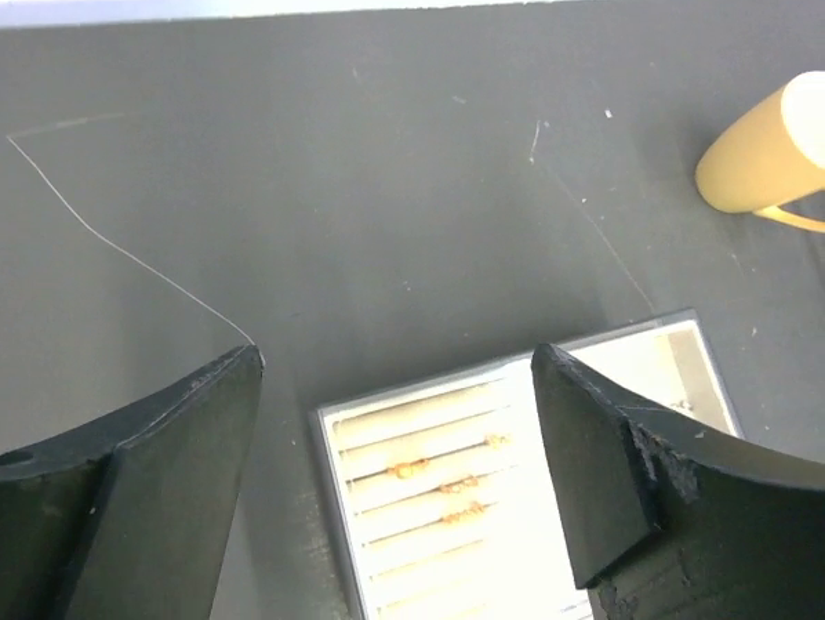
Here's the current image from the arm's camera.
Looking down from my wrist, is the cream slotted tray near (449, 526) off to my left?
nope
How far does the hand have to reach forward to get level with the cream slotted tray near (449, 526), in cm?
1.1
